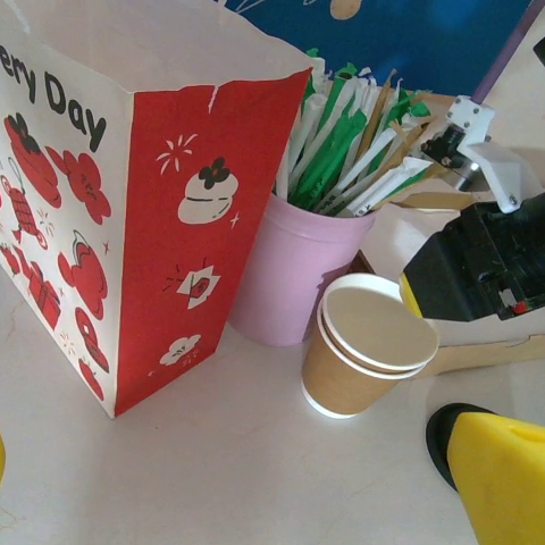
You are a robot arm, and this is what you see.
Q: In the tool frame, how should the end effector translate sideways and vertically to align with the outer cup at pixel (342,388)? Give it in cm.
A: 9.2 cm right / 15.6 cm down
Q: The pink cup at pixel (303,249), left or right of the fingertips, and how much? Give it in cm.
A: 6.2 cm right
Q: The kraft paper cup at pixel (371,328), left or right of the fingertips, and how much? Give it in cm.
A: 10.8 cm right
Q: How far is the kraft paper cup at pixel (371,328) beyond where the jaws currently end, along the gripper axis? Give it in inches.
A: 8.0 in
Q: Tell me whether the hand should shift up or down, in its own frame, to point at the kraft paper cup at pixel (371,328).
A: down
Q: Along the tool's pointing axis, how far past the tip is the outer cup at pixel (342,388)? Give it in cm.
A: 20.0 cm
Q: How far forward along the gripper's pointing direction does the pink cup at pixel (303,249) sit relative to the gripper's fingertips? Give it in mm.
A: 244 mm
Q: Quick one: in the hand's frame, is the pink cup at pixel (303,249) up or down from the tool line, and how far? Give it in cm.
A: 5.9 cm down
